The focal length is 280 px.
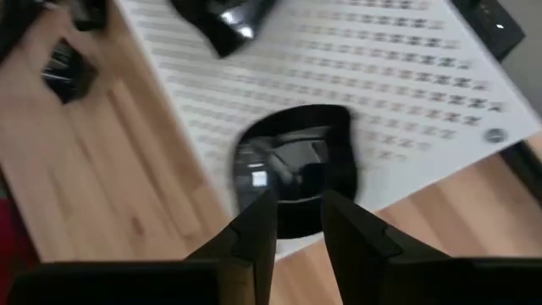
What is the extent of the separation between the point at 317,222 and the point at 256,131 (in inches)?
2.87

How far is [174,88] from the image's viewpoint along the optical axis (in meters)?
0.25

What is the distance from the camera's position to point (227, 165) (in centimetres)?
23.2

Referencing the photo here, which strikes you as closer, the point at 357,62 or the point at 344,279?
the point at 344,279

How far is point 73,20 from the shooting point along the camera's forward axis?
0.44 meters

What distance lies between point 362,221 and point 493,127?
5.80 inches

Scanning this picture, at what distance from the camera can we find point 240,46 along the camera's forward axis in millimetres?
200

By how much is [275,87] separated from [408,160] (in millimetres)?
110

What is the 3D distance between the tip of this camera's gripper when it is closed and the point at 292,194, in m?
0.08

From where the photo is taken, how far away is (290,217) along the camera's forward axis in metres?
0.18

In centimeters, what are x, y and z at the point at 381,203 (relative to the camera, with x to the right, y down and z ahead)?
(7.3, 3.5, 19.1)

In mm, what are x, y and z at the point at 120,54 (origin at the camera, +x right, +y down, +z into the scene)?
(-261, -166, 459)

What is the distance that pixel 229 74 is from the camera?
0.23m

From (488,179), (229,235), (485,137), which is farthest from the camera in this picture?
(488,179)

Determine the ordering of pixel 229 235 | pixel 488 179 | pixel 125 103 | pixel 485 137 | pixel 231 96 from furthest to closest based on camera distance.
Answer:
pixel 125 103 > pixel 488 179 > pixel 231 96 > pixel 485 137 > pixel 229 235

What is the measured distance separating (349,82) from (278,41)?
0.07 m

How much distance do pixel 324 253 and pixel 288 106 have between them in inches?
8.40

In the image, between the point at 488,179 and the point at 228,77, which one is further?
the point at 488,179

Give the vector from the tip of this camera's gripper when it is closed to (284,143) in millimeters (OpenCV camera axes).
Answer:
(-5, -25, 76)

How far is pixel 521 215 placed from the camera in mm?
274

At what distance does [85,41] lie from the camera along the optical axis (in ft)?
1.60

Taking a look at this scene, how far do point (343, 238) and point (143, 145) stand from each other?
43.2cm

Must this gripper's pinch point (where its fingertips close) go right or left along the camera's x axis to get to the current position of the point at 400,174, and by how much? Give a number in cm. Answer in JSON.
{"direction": "right", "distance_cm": 7.4}

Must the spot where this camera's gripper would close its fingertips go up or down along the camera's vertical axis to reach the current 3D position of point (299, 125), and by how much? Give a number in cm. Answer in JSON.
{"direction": "up", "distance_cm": 3.7}

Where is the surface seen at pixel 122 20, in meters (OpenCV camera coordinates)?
(-0.257, -0.221, 0.456)

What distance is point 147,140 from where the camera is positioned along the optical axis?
1.440ft

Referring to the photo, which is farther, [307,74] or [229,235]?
[307,74]
